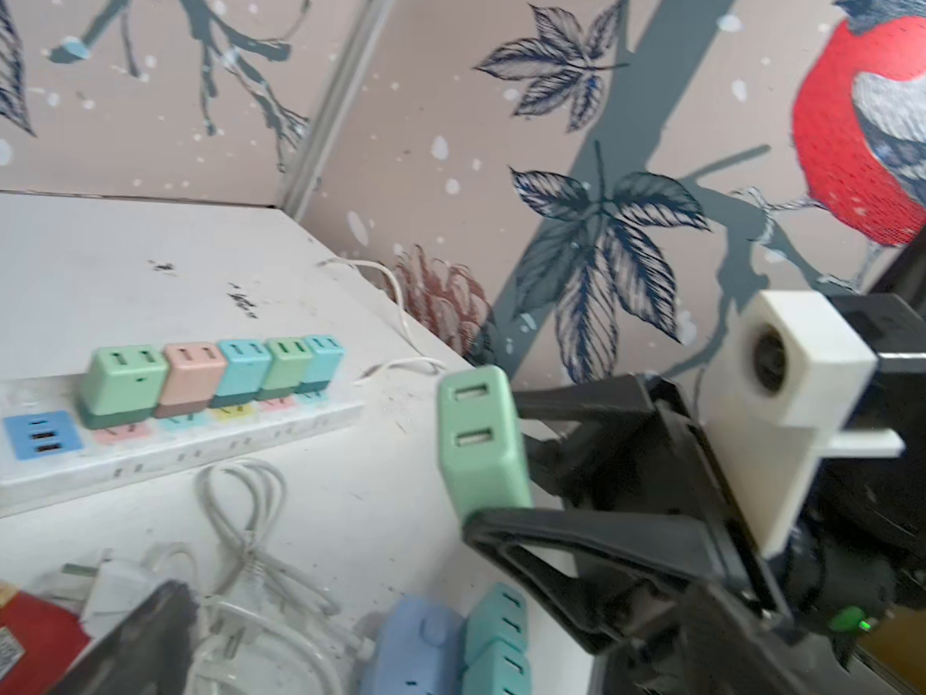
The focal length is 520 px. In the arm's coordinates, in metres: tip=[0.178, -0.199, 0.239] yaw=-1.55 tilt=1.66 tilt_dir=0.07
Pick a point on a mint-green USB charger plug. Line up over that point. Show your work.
Mint-green USB charger plug: at (480, 448)
Spot straight below the gripper: below the image
Error right in the image ≈ 0.022 m
Error up in the image ≈ 0.070 m
Image right, in the arm's axes = (cos(yaw), sin(yaw)) = (cos(-1.55), sin(-1.55)) = (0.021, -1.000)
Image up, in the arm's axes = (-sin(yaw), cos(yaw)) = (1.000, 0.021)
Move = error right × image right + error up × image up = 0.022 × (0.021, -1.000) + 0.070 × (1.000, 0.021) = (0.070, -0.021) m
Goal = tip + move = (0.178, -0.199) + (0.070, -0.021) = (0.248, -0.220) m
Length of the move = √(0.070² + (-0.021)²) = 0.073 m
Lined up to begin with (within 0.02 m)? 0.073 ≥ 0.02, so no
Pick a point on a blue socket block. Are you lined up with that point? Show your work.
Blue socket block: at (248, 359)
Spot straight below the gripper: below the image
Error right in the image ≈ -0.077 m
Error up in the image ≈ 0.293 m
Image right, in the arm's axes = (cos(yaw), sin(yaw)) = (cos(-1.55), sin(-1.55)) = (0.021, -1.000)
Image up, in the arm's axes = (-sin(yaw), cos(yaw)) = (1.000, 0.021)
Move = error right × image right + error up × image up = -0.077 × (0.021, -1.000) + 0.293 × (1.000, 0.021) = (0.291, 0.083) m
Goal = tip + move = (0.178, -0.199) + (0.291, 0.083) = (0.469, -0.116) m
Length of the move = √(0.291² + 0.083²) = 0.303 m
Lined up (within 0.02 m)? 0.303 ≥ 0.02, so no
